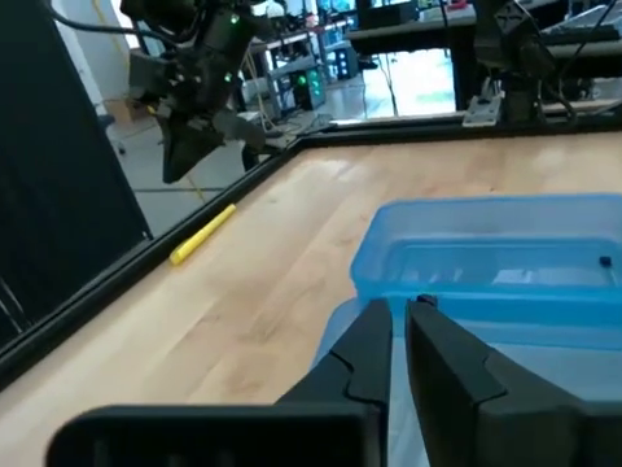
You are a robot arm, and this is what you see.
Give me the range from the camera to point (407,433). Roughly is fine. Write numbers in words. twenty-three centimetres
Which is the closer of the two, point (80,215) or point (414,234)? point (414,234)
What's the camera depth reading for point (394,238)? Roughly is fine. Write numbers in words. forty-one centimetres
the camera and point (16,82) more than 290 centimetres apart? nope
